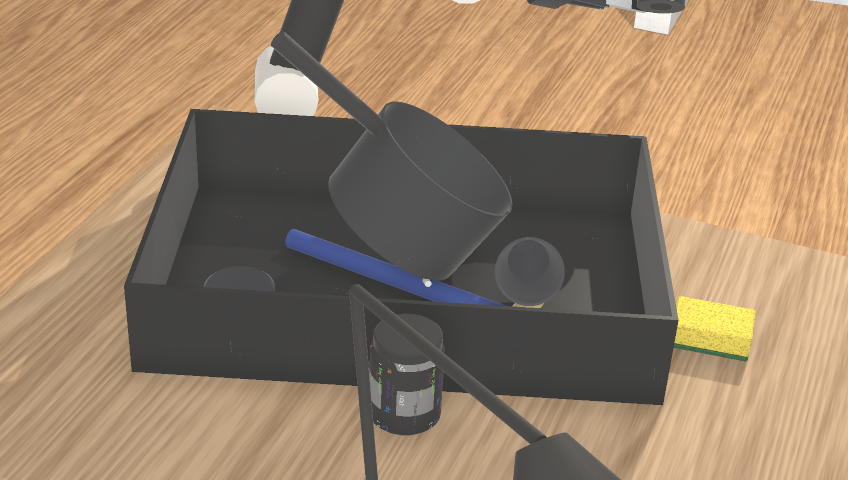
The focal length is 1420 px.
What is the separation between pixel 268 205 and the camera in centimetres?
189.3

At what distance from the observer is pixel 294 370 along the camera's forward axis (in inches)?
62.48

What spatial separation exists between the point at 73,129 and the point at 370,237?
2.412 meters

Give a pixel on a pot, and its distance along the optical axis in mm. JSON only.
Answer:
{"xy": [400, 189], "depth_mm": 1642}

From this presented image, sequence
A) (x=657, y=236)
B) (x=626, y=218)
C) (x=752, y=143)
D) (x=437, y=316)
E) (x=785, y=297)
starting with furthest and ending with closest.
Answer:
(x=752, y=143), (x=626, y=218), (x=785, y=297), (x=657, y=236), (x=437, y=316)

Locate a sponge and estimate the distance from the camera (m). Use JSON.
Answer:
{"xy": [714, 328], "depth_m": 1.657}

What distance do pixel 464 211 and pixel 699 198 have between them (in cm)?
219.7

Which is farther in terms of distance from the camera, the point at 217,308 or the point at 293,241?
the point at 293,241

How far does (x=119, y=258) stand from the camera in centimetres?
178.1

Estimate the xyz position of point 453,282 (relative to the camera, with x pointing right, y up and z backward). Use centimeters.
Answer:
(3.7, -5.3, -176.5)

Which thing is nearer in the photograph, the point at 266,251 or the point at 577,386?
the point at 577,386

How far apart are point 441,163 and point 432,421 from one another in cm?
41.8

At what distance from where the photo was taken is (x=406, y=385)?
148.4 cm

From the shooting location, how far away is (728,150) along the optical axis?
3.955 meters

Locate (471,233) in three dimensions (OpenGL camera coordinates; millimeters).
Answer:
(56, 8, -1680)

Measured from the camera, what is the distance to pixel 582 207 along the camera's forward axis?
191.5 centimetres

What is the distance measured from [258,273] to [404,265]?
17.7 centimetres

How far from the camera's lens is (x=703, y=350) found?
167.0 centimetres

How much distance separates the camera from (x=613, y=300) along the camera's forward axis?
1.749m
